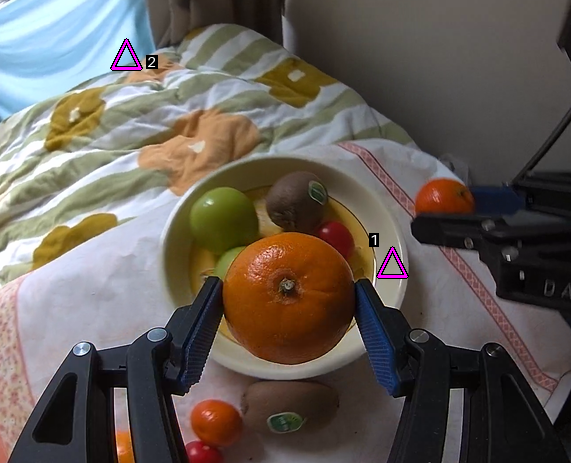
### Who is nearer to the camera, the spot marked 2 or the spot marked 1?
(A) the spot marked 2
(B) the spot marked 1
(B) the spot marked 1

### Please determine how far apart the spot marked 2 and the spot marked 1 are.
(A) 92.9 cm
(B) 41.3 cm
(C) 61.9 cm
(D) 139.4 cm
(D) 139.4 cm

